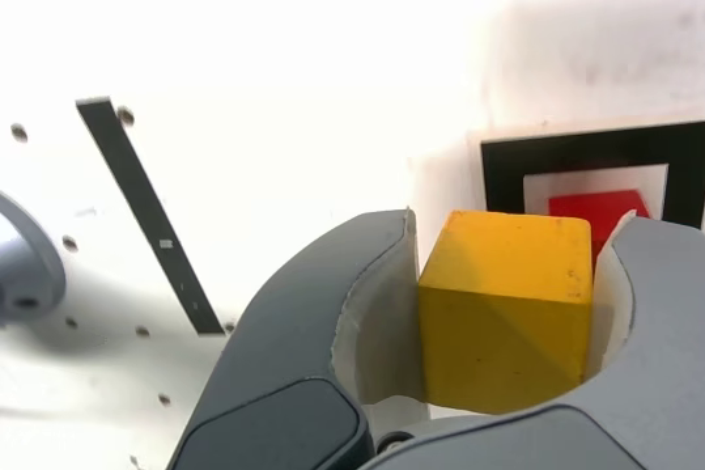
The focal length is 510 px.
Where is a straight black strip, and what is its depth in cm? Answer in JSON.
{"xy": [97, 111], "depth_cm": 24.5}
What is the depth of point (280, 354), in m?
0.08
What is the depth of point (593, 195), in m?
0.23
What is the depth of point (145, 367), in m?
0.35
